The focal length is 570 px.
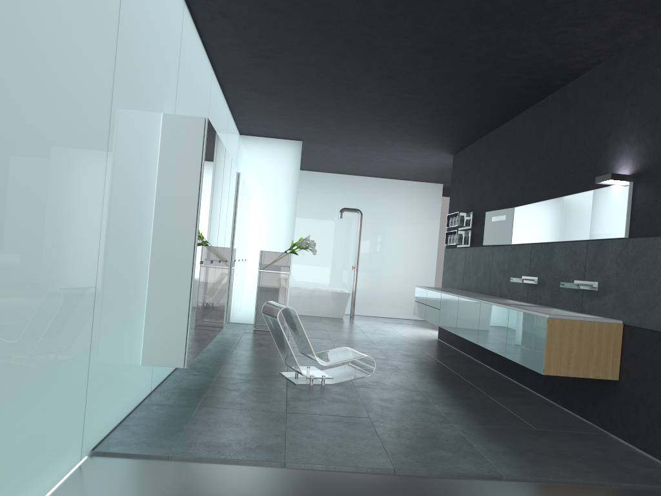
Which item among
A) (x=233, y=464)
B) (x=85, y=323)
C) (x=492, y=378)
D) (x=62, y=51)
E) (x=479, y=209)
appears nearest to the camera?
(x=62, y=51)

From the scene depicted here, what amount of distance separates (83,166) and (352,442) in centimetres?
282

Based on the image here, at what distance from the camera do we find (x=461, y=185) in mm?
11038

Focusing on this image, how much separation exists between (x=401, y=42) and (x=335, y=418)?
392cm

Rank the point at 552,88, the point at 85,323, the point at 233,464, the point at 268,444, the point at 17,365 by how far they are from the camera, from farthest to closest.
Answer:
the point at 552,88 → the point at 268,444 → the point at 233,464 → the point at 85,323 → the point at 17,365

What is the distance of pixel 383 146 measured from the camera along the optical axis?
11516 millimetres

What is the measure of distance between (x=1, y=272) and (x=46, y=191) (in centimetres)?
54

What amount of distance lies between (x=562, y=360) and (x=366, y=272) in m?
10.3

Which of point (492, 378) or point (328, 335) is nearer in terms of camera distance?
point (492, 378)

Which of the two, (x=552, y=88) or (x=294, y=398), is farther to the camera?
(x=552, y=88)

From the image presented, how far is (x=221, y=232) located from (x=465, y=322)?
3460 mm

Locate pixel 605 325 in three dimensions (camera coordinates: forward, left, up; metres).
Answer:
(5.34, -2.56, -0.61)

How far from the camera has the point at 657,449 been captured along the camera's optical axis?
4.74 metres

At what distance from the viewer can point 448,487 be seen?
3798 millimetres

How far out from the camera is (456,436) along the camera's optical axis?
16.1ft

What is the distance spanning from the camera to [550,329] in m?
5.30

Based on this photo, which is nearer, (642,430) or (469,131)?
(642,430)

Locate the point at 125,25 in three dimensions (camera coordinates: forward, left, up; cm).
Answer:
(381, 136, 156)

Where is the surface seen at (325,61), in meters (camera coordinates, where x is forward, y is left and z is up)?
(6.87, 0.06, 2.39)

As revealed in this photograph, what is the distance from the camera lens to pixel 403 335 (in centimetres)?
1186

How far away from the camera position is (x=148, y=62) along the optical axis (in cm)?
443

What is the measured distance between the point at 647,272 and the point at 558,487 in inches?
86.4

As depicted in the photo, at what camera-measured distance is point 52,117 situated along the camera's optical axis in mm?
2817
